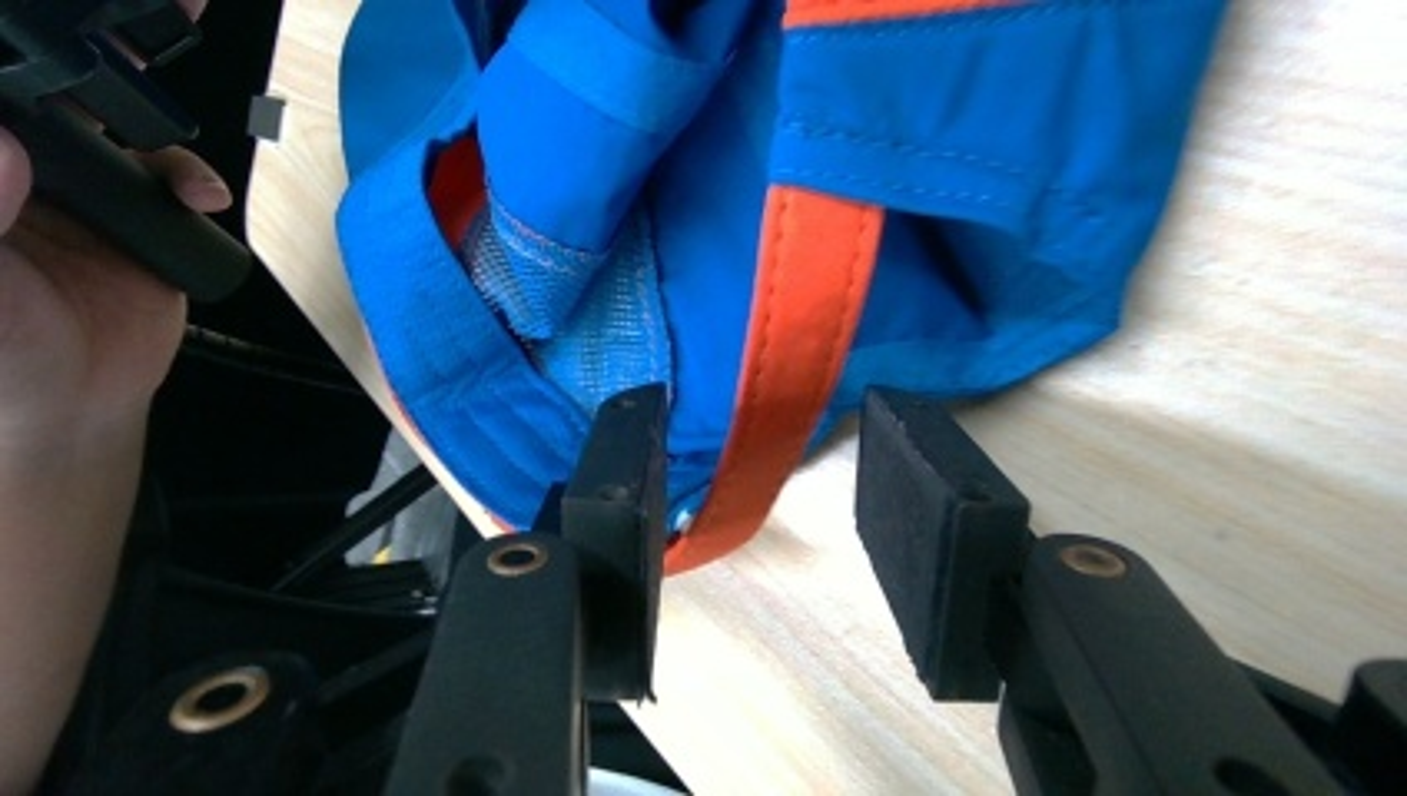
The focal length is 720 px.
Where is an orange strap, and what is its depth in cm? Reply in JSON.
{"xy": [817, 250], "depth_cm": 9.1}
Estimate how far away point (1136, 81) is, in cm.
8.1
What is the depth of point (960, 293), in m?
0.105
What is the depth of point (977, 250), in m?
0.097
